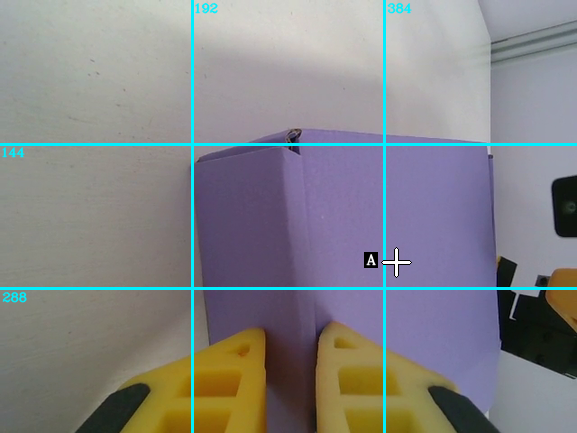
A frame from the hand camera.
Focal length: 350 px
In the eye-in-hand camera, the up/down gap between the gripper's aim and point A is 1 cm up.
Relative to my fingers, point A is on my right.
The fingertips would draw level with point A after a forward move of 3 cm.
